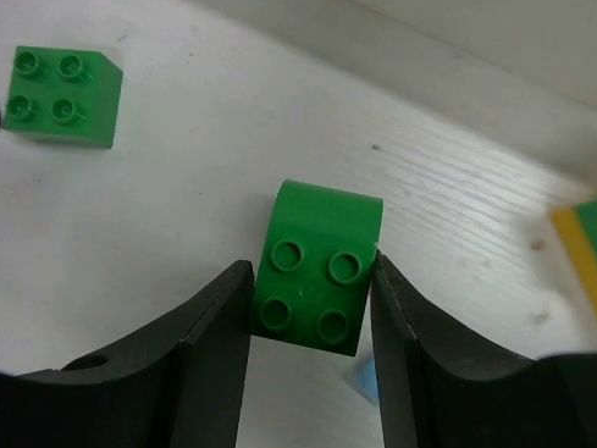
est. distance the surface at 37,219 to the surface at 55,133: 0.037 meters
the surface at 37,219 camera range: 0.190 meters
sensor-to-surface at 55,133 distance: 0.173 meters
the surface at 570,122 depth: 0.176 meters
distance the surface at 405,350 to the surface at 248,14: 0.158 meters
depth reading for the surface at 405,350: 0.077 meters
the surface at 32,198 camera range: 0.191 meters
